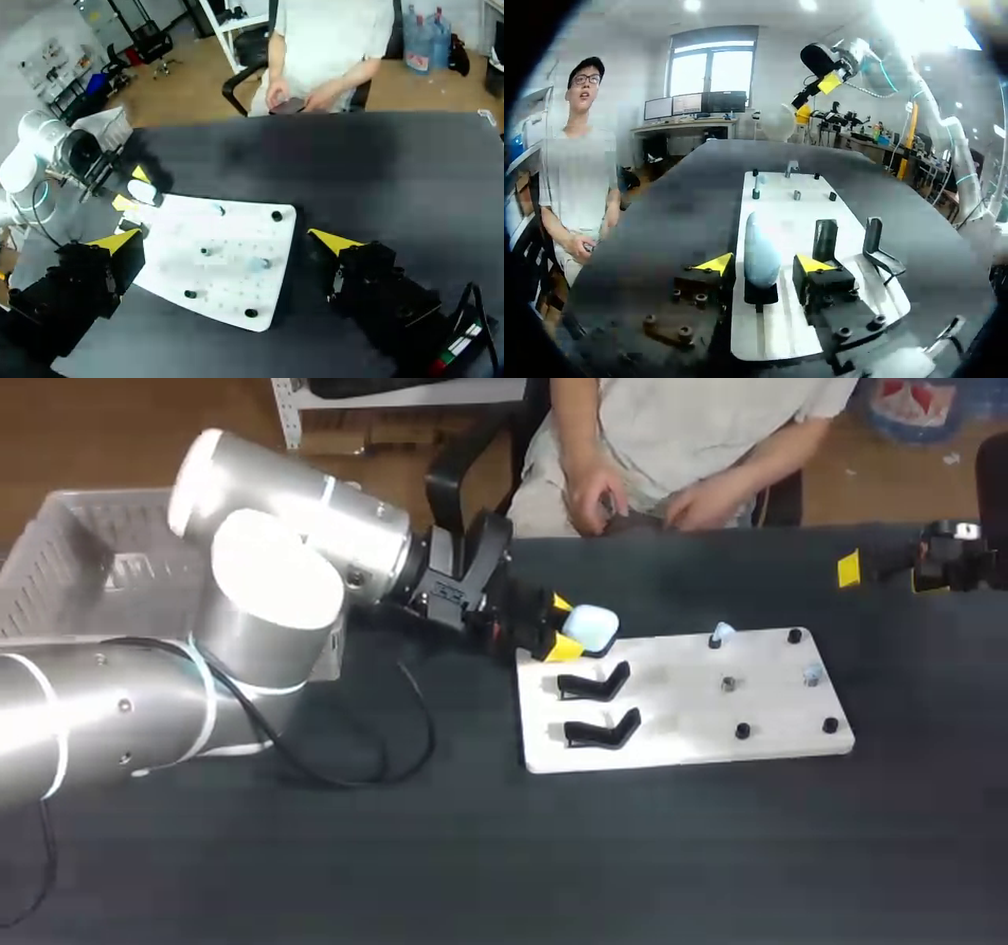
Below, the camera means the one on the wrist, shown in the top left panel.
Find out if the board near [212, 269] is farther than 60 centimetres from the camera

No.

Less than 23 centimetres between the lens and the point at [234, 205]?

No.

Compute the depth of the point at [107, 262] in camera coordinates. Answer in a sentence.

I'd say 6.6 centimetres.

